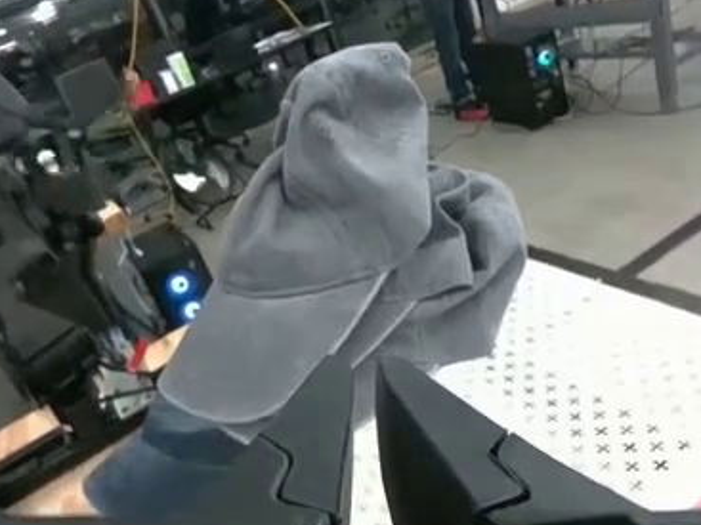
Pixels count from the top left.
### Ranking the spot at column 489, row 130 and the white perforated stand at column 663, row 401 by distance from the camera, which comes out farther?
spot at column 489, row 130

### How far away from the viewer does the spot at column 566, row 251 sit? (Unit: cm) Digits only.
239.6

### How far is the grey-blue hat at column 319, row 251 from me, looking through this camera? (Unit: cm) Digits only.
35.1

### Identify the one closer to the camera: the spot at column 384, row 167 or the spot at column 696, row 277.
spot at column 384, row 167

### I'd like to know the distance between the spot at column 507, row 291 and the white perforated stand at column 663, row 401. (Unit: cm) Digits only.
10.8

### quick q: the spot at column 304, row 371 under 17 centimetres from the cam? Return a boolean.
false

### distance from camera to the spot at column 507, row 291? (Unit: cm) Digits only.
38.5

